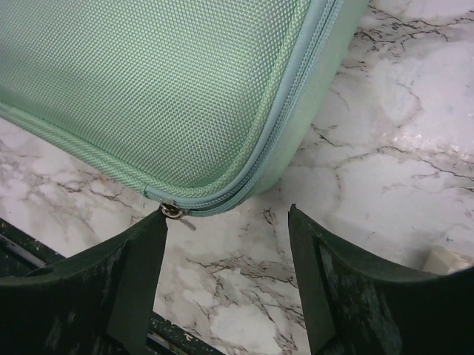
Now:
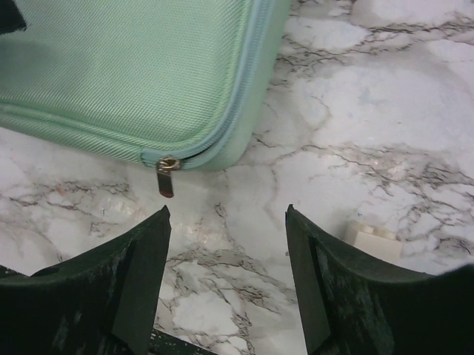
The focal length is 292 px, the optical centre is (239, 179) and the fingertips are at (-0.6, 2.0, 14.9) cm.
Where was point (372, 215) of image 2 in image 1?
[467, 243]
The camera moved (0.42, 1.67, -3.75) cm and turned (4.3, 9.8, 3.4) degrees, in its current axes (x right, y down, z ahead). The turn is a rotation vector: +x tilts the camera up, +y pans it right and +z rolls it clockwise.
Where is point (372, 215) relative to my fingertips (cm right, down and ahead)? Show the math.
Same point in image 1: (467, 243)
Lens distortion: small
Without the rotation = (467, 243) rotated by (-4.3, -9.8, -3.4) degrees = (402, 247)
Disparity in y = 247 - 215 = 32 px
Pixels from centre = 247 - 179 = 68 px
Depth = (focal length * move down - pixels from centre * move ahead) / disparity = (292 * 1.67 - 68 * (-3.75)) / 32 = (487.64 - (-255)) / 32 = 742.64 / 32 = 23.2 cm
Right of the camera = (x - centre x) * depth / focal length = (372 - 239) * 23.2 / 292 = 10.6 cm
Down from the camera = (y - centre y) * depth / focal length = (215 - 179) * 23.2 / 292 = 2.9 cm
Offset = (right, down, depth) - fingertips = (10.6, 2.9, 23.2) - (-0.6, 2.0, 14.9) = (11.2, 0.9, 8.3) cm
Between the fingers? no
